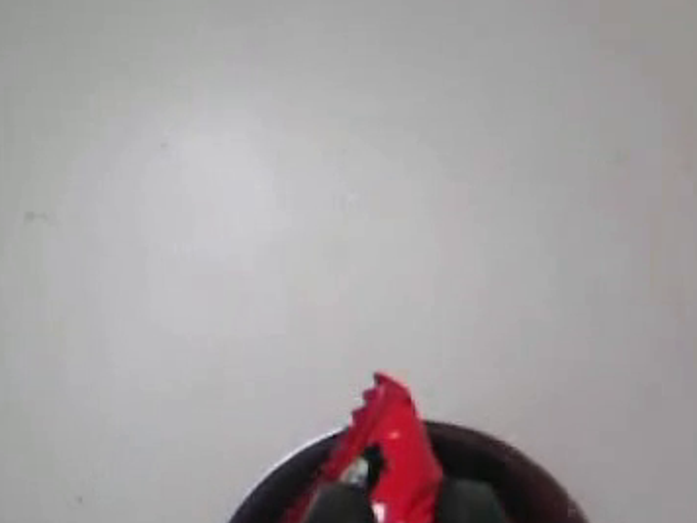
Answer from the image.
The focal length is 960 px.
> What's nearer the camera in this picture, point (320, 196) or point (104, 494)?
point (104, 494)
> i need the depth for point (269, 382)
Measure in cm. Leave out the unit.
25.5
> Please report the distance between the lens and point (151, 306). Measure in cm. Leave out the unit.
26.9
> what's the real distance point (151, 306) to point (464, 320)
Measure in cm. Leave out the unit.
8.6
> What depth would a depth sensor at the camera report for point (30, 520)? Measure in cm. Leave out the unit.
23.8
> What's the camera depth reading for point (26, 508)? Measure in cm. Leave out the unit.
24.0
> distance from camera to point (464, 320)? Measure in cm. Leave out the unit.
26.2
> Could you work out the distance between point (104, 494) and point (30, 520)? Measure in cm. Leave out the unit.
1.8
